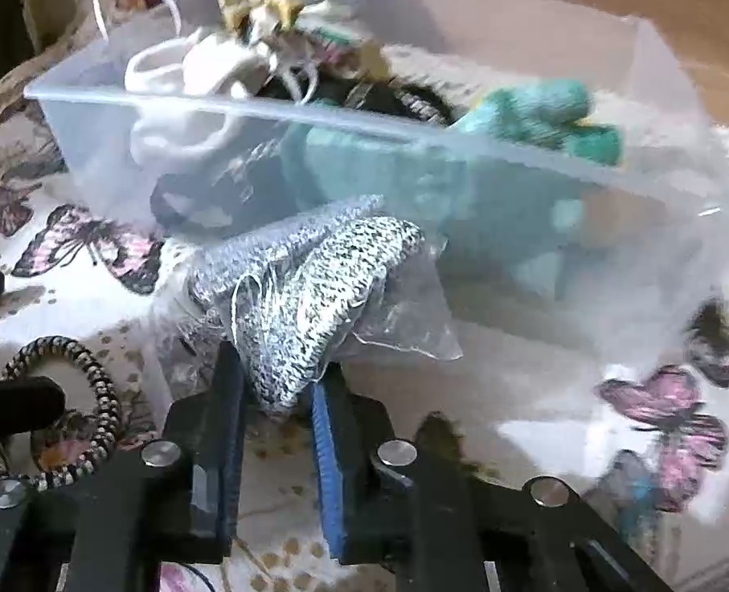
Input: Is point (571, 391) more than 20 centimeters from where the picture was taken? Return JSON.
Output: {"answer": false}
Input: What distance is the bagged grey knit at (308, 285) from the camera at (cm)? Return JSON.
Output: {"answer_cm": 11.5}
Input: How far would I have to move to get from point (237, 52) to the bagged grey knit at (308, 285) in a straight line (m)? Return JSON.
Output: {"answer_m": 0.129}
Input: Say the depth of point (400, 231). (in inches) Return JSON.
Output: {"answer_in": 4.7}
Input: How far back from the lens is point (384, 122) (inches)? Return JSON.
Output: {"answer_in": 4.9}
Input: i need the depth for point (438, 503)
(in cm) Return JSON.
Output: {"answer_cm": 7.2}
